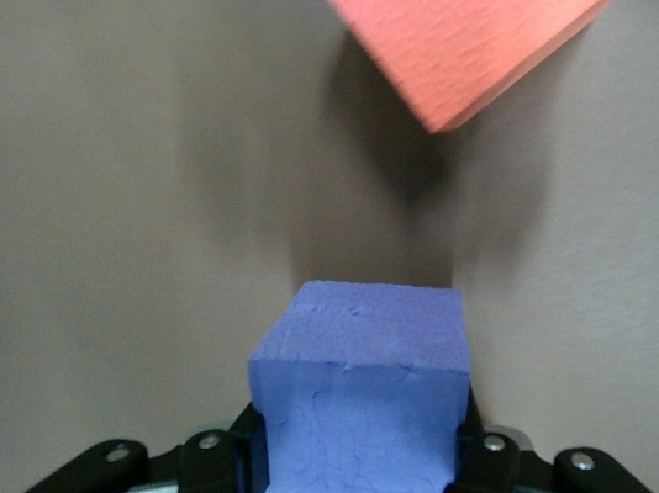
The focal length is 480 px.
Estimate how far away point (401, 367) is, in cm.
12.3
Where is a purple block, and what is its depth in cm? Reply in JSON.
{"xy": [360, 370], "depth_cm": 12.3}
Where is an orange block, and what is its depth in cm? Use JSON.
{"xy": [457, 12], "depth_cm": 11.3}
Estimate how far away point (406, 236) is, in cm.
19.4
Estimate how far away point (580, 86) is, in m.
0.17
